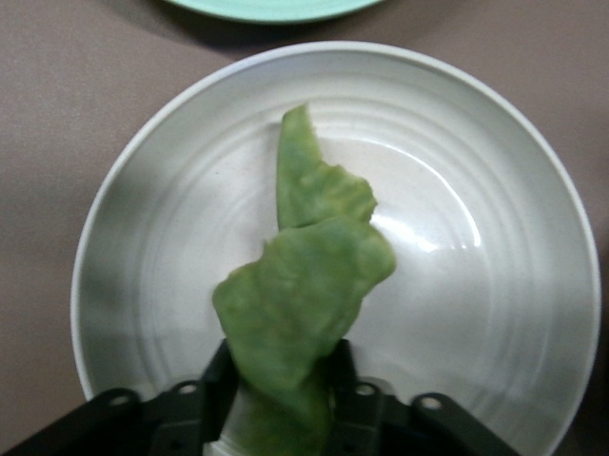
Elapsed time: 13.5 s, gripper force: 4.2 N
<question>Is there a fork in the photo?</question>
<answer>No, there is no fork in view.</answer>
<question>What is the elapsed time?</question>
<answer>The elapsed time is 13.5 s.</answer>
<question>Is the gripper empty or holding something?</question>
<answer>The gripper is holding something between its jaws.</answer>
<question>Is pixel (161, 170) more distant from the camera than 0.09 metres?</question>
<answer>Yes</answer>
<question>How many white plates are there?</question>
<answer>Just one</answer>
<question>Roughly how far is the lettuce leaf at (300, 286) from pixel (469, 41) in the actual scene? Measure in m. A rough figure will do.</question>
<answer>0.13 metres</answer>
